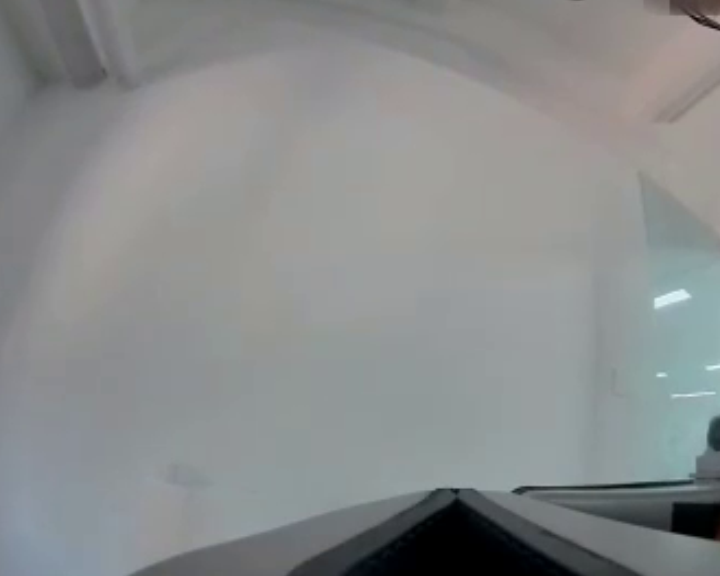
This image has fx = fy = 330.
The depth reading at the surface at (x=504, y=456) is 72.8cm.
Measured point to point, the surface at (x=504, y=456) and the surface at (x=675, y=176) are 219.0cm apart.
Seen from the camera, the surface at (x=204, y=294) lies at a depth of 81.5cm.
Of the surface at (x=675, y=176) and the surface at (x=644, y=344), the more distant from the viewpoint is the surface at (x=675, y=176).
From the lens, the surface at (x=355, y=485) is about 68.8cm away.
